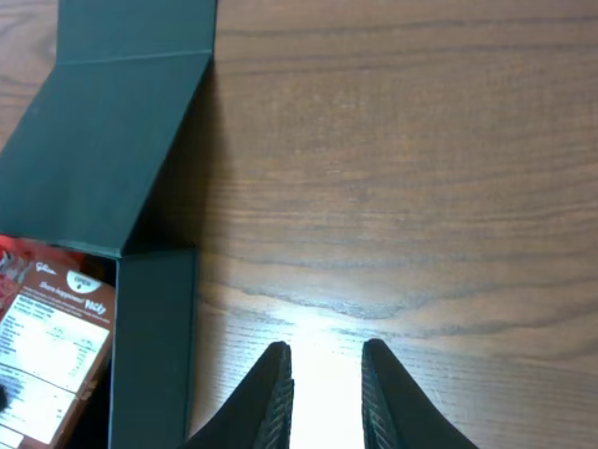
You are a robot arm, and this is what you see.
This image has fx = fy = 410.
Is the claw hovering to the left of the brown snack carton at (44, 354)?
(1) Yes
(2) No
2
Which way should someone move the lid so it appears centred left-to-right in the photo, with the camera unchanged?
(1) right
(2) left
1
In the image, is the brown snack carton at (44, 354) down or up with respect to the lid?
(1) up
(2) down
2
